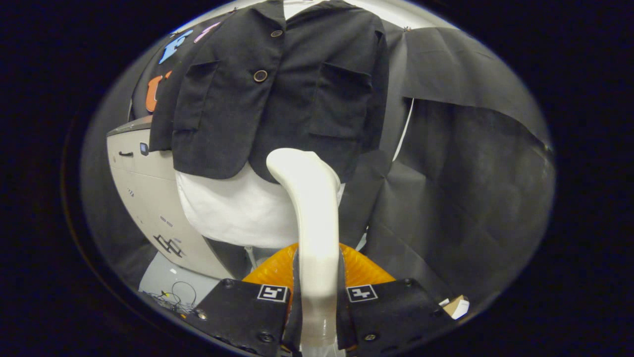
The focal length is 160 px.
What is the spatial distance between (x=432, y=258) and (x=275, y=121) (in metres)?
0.83

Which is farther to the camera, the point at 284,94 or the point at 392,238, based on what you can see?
the point at 392,238

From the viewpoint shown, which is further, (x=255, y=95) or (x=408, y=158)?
(x=408, y=158)

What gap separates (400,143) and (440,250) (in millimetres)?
662

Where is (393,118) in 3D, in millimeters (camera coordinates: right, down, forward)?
(381, -372, 725)

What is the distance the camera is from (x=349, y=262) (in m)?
0.10

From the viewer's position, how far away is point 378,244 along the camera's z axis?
0.84 meters

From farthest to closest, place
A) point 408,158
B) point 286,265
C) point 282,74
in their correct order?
1. point 408,158
2. point 282,74
3. point 286,265

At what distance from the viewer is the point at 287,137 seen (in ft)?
0.79

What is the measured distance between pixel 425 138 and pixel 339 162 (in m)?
0.60

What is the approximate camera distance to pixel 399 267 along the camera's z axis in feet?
2.17

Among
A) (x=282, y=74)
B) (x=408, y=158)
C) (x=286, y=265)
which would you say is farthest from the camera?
(x=408, y=158)

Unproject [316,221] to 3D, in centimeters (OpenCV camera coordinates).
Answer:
(-0.4, 3.6, 11.7)

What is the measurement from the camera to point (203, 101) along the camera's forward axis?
0.596ft

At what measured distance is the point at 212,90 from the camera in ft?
0.58

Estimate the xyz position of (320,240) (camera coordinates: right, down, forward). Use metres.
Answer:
(-0.001, 0.050, 0.108)

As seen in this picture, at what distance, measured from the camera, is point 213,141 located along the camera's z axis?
0.21m

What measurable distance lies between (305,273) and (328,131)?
227mm

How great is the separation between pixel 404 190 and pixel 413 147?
25.2cm

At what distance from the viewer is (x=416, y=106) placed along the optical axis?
627 mm

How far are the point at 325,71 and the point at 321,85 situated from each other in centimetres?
3.2

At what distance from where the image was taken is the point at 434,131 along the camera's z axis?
21.87 inches

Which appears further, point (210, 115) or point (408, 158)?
point (408, 158)
